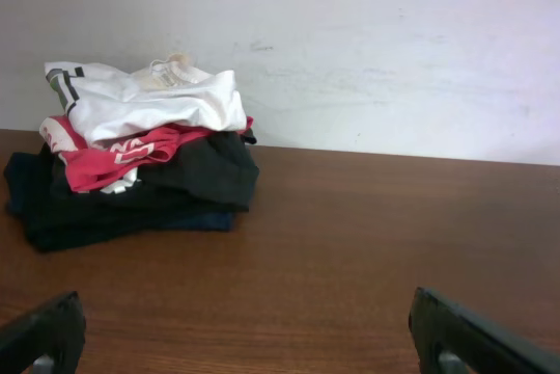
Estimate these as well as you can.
How far must I push the gripper forward so the fingertips line up with the white fabric near (128, 103)? (in centimeters) A rough figure will do. Answer: 31 cm.
Should you shift left or right to be lined up with the white fabric near (128, 103)? Answer: Left.
